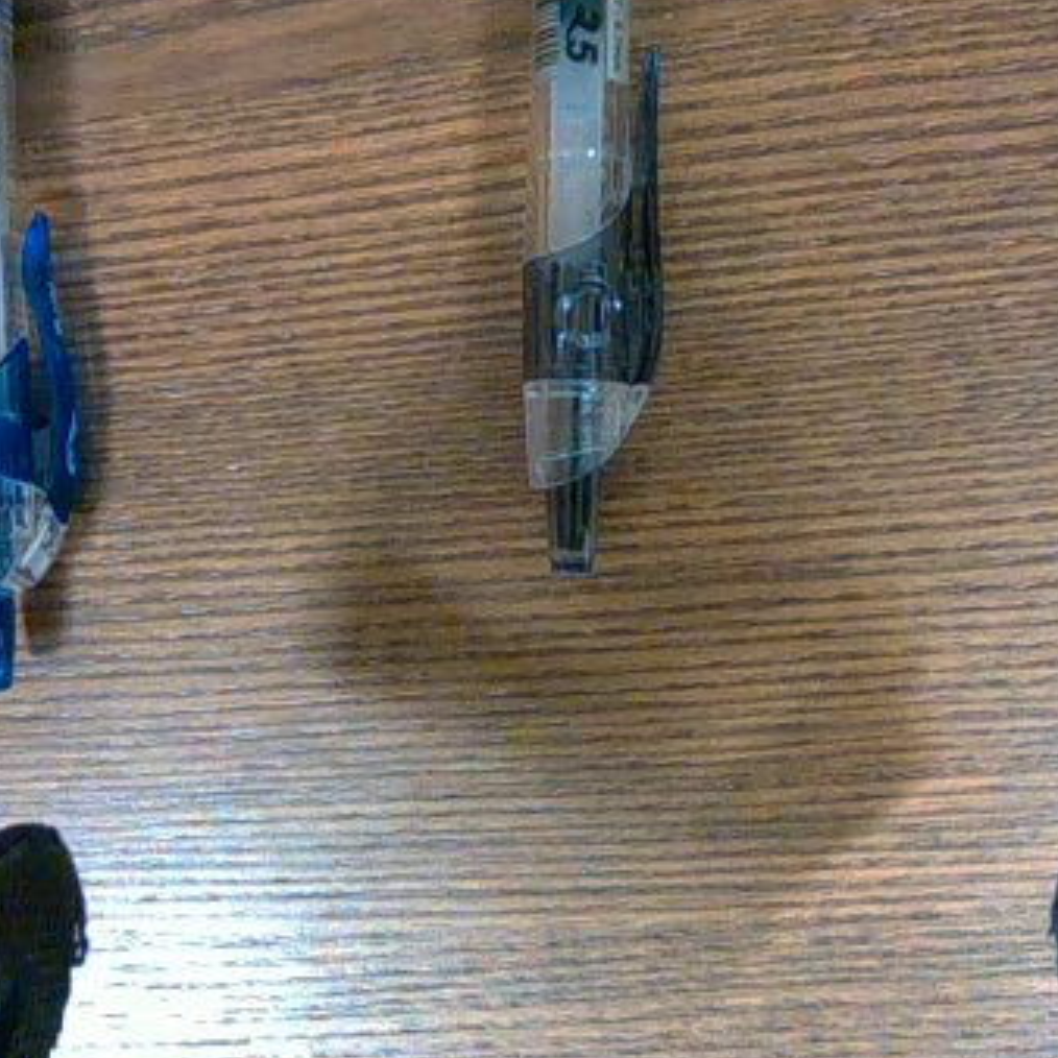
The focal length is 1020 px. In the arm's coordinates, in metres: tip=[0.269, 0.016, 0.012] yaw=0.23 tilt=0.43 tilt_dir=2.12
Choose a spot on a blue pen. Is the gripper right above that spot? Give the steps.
Blue pen: pixel (1, 455)
Where the gripper would land: (607, 802)
Gap right in the image ~ -0.069 m
Gap up in the image ~ 0.040 m
Image right, in the arm's axes = (cos(yaw), sin(yaw)) = (cos(0.23), sin(0.23)) = (0.974, 0.228)
Image up, in the arm's axes = (-sin(yaw), cos(yaw)) = (-0.228, 0.974)
Move = gap right * image right + gap up * image up = -0.069 * (0.974, 0.228) + 0.040 * (-0.228, 0.974) = (-0.076, 0.023) m
New position = tip + move = (0.269, 0.016) + (-0.076, 0.023) = (0.193, 0.039) m
Distance to move = sqrt((-0.076)**2 + 0.023**2) = 0.079 m
Lined up (within 0.02 m)? 0.079 >= 0.02, so no
